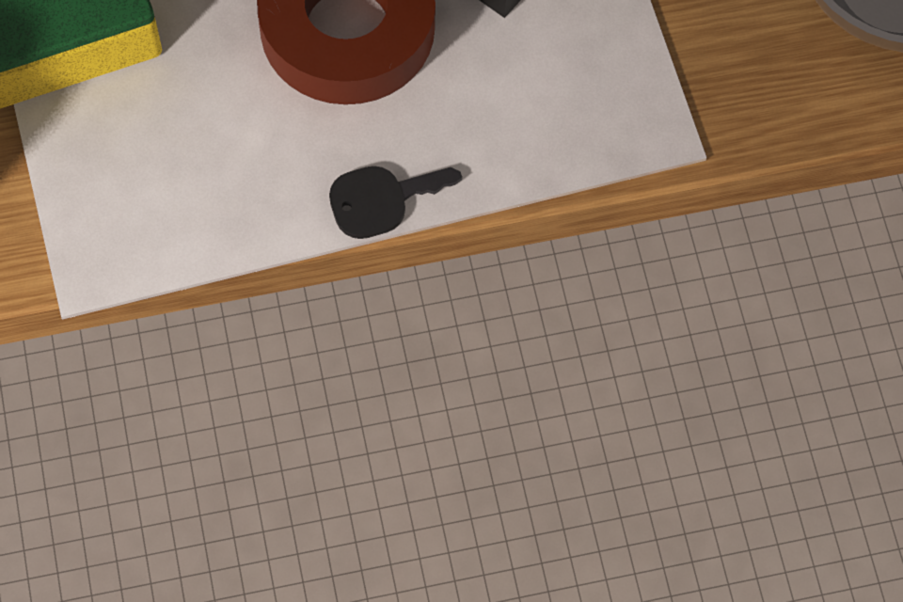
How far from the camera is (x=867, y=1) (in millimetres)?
832

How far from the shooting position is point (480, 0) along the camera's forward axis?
831mm

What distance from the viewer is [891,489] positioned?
1555mm

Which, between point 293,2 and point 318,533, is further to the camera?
point 318,533

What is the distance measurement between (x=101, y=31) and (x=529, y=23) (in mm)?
167

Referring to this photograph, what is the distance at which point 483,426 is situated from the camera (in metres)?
1.57

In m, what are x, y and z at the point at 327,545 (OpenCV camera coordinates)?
(-0.090, 0.178, 1.532)

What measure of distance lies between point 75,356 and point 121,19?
0.82 m

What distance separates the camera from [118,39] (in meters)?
0.79

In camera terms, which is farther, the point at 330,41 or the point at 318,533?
the point at 318,533

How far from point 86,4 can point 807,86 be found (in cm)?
27.9

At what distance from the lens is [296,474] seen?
155.2 cm

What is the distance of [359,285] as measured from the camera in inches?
63.38

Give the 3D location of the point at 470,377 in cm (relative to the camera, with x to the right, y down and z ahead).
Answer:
(1.5, 5.8, 158.3)

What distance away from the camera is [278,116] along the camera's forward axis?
81.1 cm

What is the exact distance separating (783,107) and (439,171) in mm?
137

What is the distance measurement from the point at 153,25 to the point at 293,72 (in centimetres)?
5.6

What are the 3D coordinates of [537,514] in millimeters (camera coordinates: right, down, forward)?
(63, 156, 1544)

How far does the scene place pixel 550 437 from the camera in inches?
61.65

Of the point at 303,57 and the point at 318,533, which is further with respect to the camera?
the point at 318,533

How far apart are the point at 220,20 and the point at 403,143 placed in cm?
9.0
